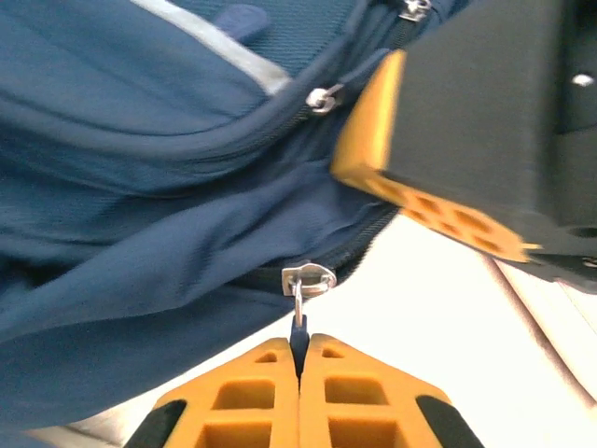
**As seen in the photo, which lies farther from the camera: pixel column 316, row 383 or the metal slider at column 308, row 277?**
Farther: the metal slider at column 308, row 277

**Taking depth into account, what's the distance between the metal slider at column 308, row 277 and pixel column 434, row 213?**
I'd say 37 millimeters.

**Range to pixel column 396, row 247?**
214 millimeters or so.

